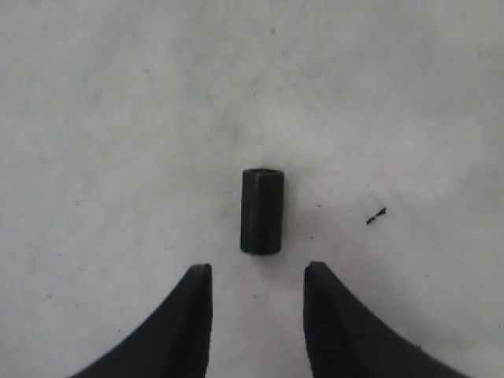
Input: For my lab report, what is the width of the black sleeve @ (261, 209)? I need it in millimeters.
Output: roughly 18 mm
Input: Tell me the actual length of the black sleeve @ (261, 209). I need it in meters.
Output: roughly 0.037 m
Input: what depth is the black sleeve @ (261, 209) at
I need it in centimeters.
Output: roughly 16.3 cm
